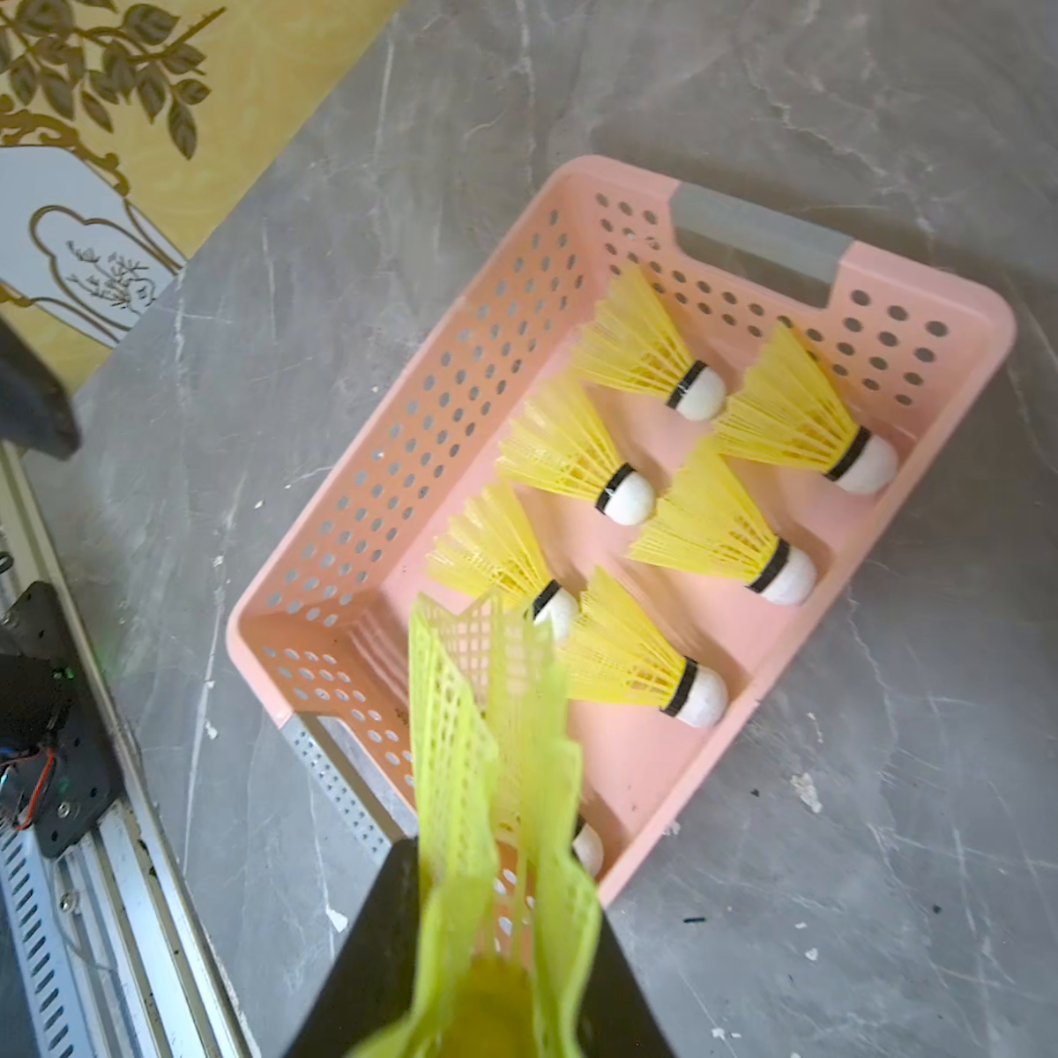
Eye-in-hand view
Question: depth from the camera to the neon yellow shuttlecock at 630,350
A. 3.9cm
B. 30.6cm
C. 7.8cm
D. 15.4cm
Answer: B. 30.6cm

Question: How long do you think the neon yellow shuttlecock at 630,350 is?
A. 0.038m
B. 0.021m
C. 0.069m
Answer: C. 0.069m

